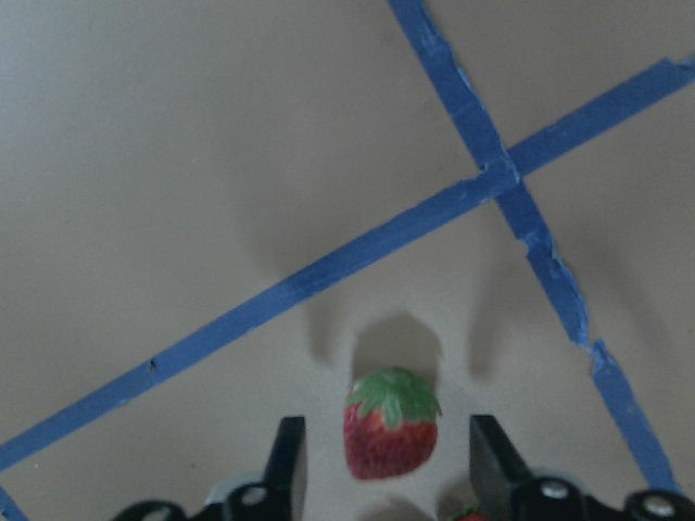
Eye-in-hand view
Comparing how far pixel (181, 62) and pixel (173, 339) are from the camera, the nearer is pixel (181, 62).
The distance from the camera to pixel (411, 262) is 16.4 centimetres.
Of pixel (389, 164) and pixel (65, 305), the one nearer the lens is pixel (389, 164).
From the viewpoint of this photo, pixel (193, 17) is 15.2 centimetres away.
